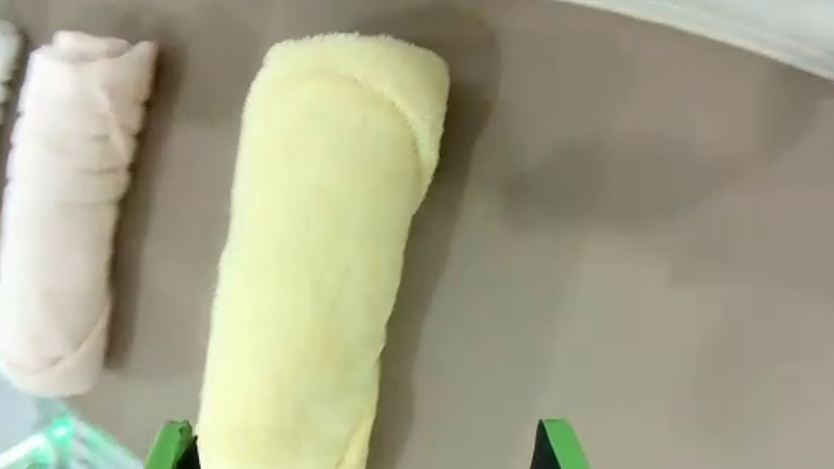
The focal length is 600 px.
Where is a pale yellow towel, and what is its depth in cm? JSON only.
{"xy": [324, 250], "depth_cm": 21.4}
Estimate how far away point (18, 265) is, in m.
0.293
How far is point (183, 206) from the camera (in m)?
0.317
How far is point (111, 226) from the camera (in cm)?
32.4
